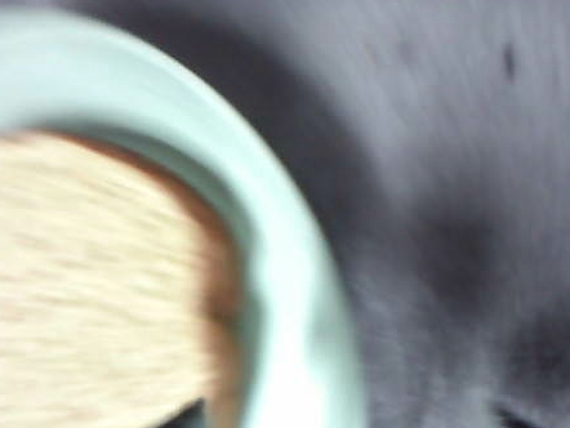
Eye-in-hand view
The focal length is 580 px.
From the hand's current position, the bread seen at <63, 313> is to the left.
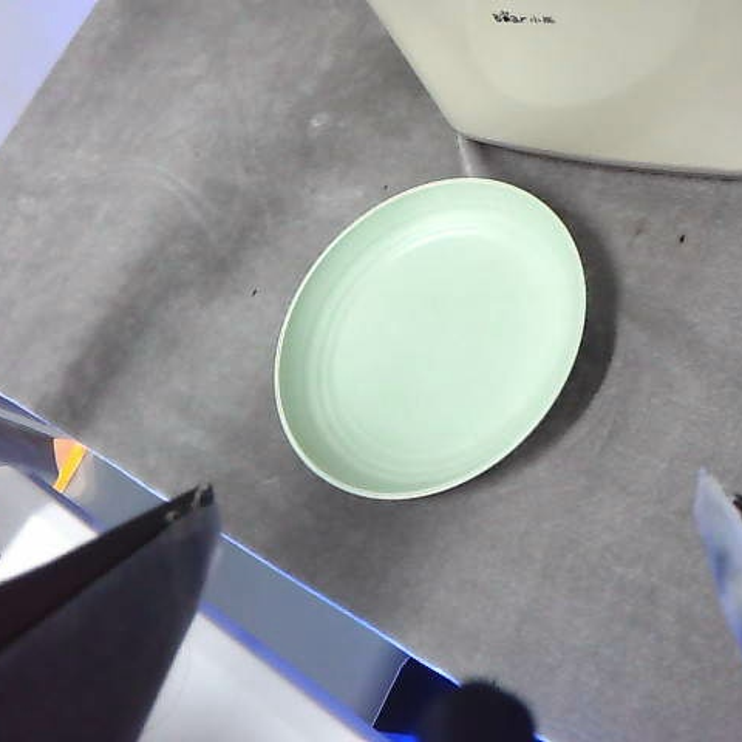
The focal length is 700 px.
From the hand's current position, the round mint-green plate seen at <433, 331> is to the left.
